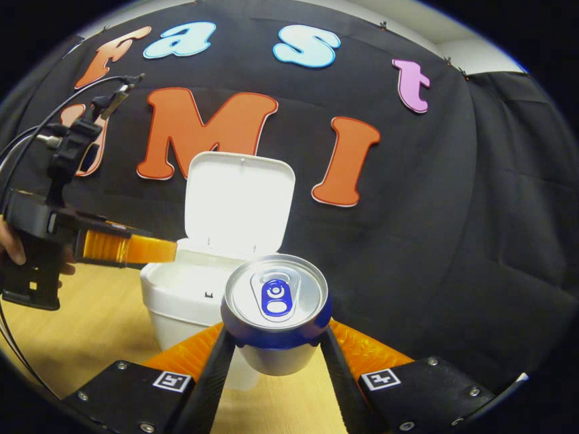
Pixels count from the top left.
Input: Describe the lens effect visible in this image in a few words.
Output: Wide-angle fisheye distortion
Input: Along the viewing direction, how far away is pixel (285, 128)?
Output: 50.9 centimetres
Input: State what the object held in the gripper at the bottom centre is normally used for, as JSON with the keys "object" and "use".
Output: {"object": "drink can", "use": "holding a beverage"}
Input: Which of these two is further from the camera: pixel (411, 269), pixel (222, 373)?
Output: pixel (411, 269)
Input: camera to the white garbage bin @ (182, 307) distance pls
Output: 19.3 centimetres
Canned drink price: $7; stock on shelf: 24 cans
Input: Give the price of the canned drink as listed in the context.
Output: $7
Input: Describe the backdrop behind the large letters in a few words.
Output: Black fabric curtain
